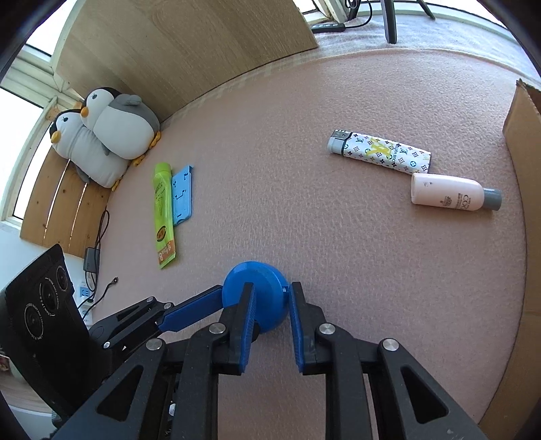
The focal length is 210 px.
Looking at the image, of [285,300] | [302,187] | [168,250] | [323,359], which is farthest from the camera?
[168,250]

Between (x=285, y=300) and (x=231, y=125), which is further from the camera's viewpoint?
(x=231, y=125)

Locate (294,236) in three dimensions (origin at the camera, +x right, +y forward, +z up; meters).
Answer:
(0.017, 0.159, -0.001)

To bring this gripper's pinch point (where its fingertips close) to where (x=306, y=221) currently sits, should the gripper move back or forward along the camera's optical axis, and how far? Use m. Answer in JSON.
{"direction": "forward", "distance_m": 0.028}

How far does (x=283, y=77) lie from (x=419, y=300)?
0.294 meters

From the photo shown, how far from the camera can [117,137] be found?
31.5 centimetres

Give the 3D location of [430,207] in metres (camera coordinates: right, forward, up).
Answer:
(0.109, 0.112, 0.019)

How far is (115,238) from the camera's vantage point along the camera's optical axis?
0.367m

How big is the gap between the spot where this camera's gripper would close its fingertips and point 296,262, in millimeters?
34

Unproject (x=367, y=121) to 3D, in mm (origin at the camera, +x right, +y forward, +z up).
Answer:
(84, 150, 100)

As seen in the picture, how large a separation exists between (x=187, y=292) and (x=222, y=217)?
0.293 feet

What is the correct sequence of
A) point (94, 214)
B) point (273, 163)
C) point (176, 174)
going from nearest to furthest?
point (273, 163), point (176, 174), point (94, 214)

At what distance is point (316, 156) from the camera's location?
16.7 centimetres

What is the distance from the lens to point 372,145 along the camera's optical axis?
0.435 ft

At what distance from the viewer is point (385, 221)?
0.418 feet

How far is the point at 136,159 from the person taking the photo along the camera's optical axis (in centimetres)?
39.2

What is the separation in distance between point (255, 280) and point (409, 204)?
11.7cm

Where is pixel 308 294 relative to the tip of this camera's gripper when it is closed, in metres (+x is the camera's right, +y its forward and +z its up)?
(0.025, 0.013, -0.005)

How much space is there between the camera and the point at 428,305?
99 millimetres

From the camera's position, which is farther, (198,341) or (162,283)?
(162,283)

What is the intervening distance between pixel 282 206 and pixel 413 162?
10.9 centimetres

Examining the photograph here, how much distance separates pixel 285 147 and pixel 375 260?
0.130 m

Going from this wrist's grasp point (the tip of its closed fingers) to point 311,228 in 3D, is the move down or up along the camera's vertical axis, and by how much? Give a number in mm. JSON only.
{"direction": "up", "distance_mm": 41}

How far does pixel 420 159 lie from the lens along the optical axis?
0.112 metres

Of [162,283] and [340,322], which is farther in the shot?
[162,283]

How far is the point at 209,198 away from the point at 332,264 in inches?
5.91

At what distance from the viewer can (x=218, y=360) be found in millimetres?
65
